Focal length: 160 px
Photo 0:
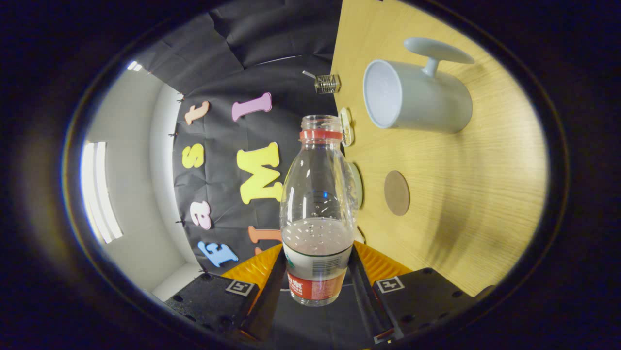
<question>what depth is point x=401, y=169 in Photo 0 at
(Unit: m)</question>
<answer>0.253</answer>
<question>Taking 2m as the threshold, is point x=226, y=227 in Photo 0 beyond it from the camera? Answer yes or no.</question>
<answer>no</answer>
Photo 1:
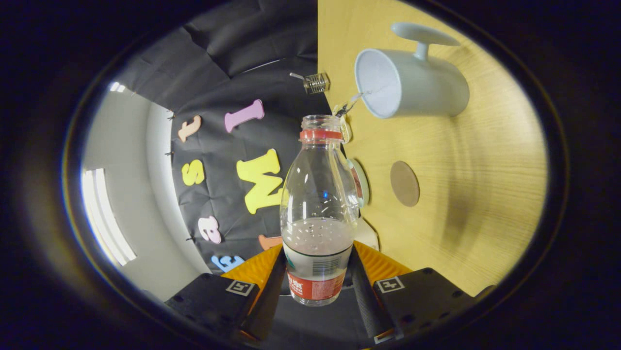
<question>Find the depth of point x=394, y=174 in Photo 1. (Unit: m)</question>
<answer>0.310</answer>
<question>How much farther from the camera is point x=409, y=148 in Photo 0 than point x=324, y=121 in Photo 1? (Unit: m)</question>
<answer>0.118</answer>
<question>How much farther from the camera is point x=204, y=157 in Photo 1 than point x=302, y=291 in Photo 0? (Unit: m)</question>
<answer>0.770</answer>
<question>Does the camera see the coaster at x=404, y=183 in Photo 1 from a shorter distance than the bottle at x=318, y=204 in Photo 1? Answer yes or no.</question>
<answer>no</answer>
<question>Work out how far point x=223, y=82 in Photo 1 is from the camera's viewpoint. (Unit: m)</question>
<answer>0.768</answer>
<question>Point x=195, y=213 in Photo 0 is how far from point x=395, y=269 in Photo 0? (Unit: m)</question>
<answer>1.293</answer>
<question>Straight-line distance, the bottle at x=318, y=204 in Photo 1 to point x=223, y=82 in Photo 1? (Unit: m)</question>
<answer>1.249</answer>
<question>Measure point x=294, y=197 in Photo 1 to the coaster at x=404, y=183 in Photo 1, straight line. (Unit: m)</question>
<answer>0.258</answer>
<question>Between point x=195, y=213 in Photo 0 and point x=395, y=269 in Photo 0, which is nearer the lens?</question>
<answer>point x=395, y=269 in Photo 0</answer>
